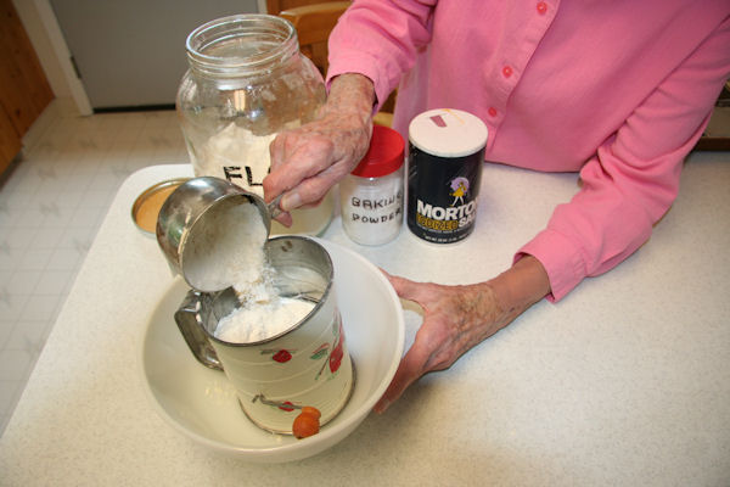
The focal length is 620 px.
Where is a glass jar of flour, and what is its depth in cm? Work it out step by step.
Location: (247, 104)
Edges: (230, 18), (276, 233)
Apparent size = √((276 - 230)² + (233 - 18)²) = 220 px
Physical size ≈ 24.0 cm
Distance = focal length × physical size / apparent size = 620 × 24.0 / 220 = 67.6 cm
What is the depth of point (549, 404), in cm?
61.1
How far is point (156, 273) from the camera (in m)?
0.742
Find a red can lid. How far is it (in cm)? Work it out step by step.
Location: (381, 154)
Edges: (366, 177), (396, 132)
Apparent size = √((396 - 366)² + (177 - 132)²) = 54 px
Physical size ≈ 5.9 cm
Distance = focal length × physical size / apparent size = 620 × 5.9 / 54 = 67.7 cm
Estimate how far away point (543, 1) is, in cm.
70.5
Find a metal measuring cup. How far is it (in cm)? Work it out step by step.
Location: (195, 217)
Edges: (162, 250), (240, 188)
Apparent size = √((240 - 162)² + (250 - 188)²) = 100 px
Physical size ≈ 8.5 cm
Distance = focal length × physical size / apparent size = 620 × 8.5 / 100 = 52.7 cm
